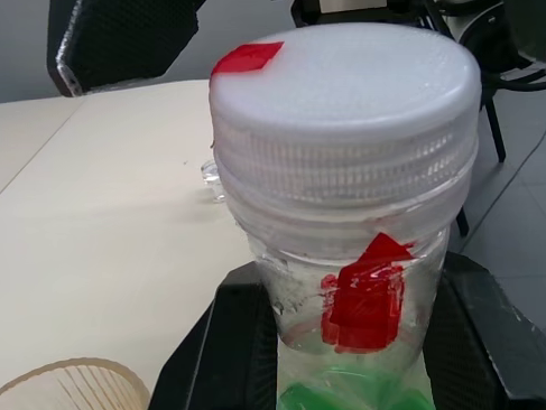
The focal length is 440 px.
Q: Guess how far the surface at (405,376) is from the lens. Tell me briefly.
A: Roughly 0.083 m from the viewpoint.
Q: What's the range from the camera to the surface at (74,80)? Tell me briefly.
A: Estimated at 0.064 m.
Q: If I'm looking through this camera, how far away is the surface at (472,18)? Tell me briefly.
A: 0.270 m or so.
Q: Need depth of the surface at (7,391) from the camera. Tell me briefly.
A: The depth is 0.152 m.
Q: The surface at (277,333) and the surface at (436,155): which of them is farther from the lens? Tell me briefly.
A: The farther one is the surface at (277,333).
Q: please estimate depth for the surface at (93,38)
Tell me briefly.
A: That's 0.068 m.
